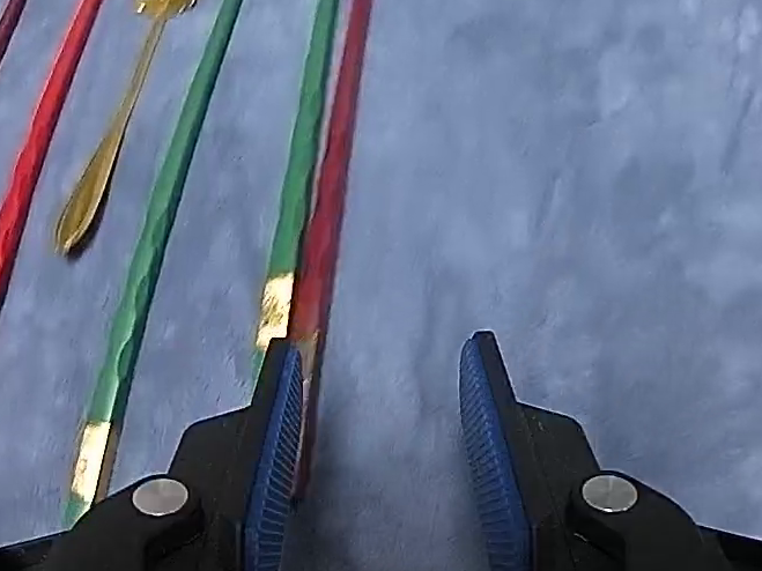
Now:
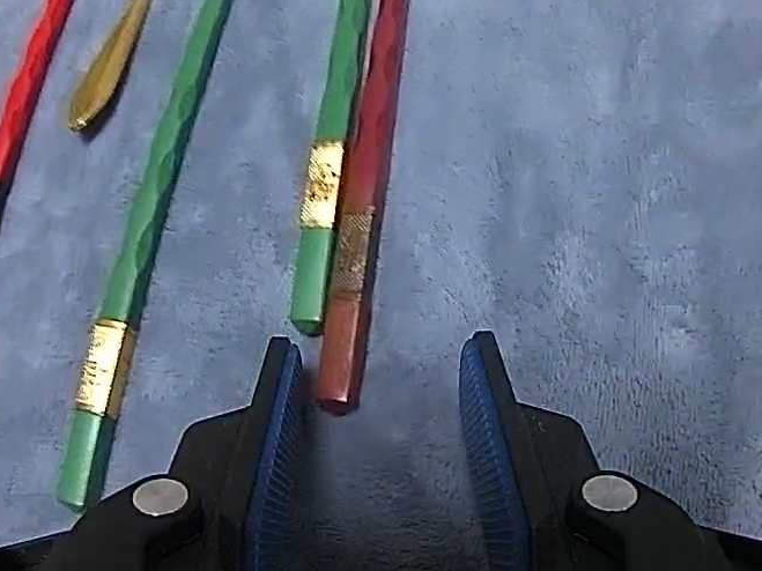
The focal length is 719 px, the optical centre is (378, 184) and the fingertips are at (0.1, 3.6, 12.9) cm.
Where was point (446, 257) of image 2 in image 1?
[378, 374]
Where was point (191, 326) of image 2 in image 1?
[165, 428]
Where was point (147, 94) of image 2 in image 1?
[124, 220]
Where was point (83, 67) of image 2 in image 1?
[67, 191]
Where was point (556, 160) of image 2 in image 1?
[475, 291]
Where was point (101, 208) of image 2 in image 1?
[86, 323]
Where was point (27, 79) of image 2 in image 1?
[16, 197]
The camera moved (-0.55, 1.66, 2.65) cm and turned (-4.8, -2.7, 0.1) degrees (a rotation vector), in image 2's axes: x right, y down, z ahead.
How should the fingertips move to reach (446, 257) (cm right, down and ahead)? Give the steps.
Match in image 1: (378, 374)
Lens distortion: too large to triangulate
Estimated depth ~ 14.0 cm
Right of the camera = (x - centre x) * depth / focal length = (446 - 378) * 14.0 / 719 = 1.3 cm
Down from the camera = (y - centre y) * depth / focal length = (257 - 184) * 14.0 / 719 = 1.4 cm
From the fingertips = (right, down, depth) - fingertips = (1.3, 1.4, 14.0) - (0.1, 3.6, 12.9) = (1.2, -2.2, 1.1) cm
Would the fingertips close on that exact spot? no
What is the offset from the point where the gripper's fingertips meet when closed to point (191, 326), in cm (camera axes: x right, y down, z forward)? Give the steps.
Match in image 1: (165, 428)
Lens distortion: too large to triangulate
Estimated depth ~ 14.1 cm
Right of the camera ~ -3.8 cm
Down from the camera ~ 2.9 cm
From the fingertips = (right, down, depth) - fingertips = (-3.8, 2.9, 14.1) - (0.1, 3.6, 12.9) = (-3.9, -0.7, 1.2) cm
Would the fingertips close on that exact spot? maybe
